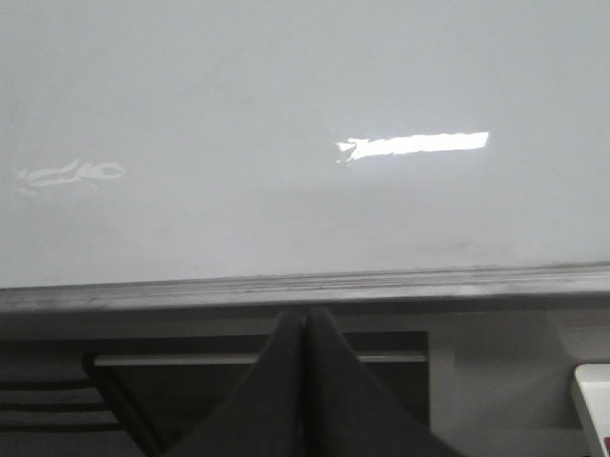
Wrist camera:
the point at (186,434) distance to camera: 51.4 centimeters.
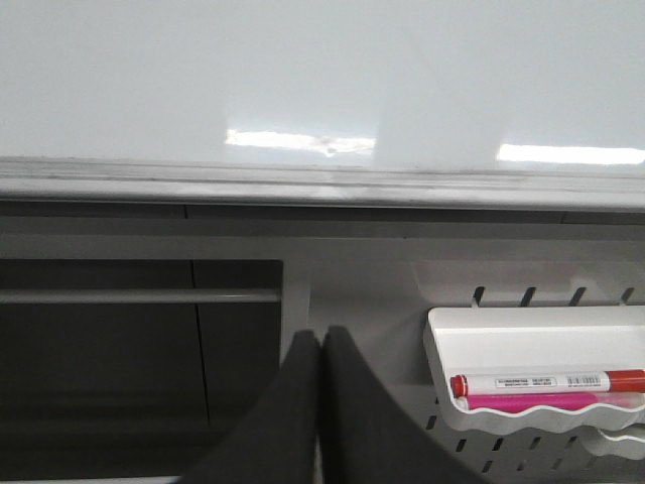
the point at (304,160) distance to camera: 26.1 centimeters.
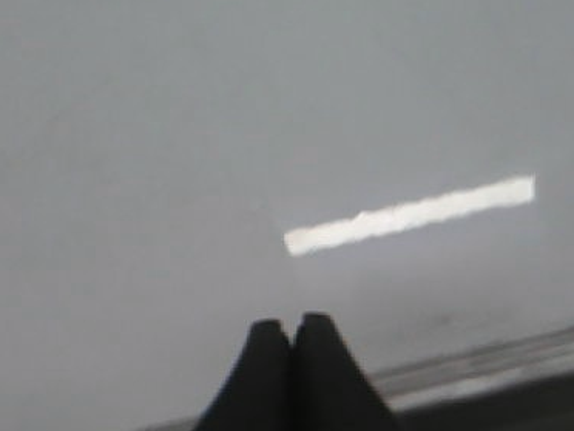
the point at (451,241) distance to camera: 30.4 centimeters.
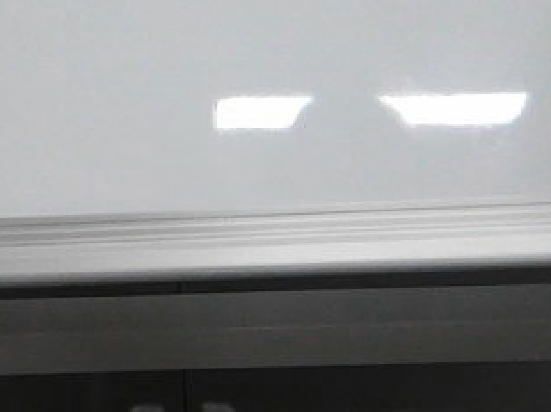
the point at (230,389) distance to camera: 32.4 centimeters.
